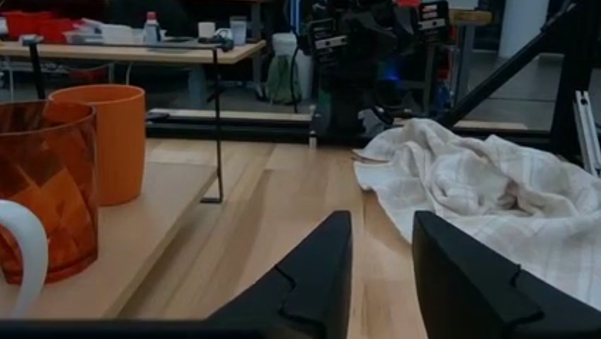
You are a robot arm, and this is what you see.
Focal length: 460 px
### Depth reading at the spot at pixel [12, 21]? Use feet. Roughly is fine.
8ft

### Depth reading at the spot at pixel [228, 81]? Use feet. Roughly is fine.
15ft

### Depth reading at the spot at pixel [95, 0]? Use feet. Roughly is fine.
14ft

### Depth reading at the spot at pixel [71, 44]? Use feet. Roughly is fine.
8ft

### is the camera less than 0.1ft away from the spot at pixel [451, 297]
no

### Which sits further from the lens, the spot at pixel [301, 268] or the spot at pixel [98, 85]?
the spot at pixel [98, 85]

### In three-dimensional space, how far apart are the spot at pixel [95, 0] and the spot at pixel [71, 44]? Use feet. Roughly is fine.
8ft

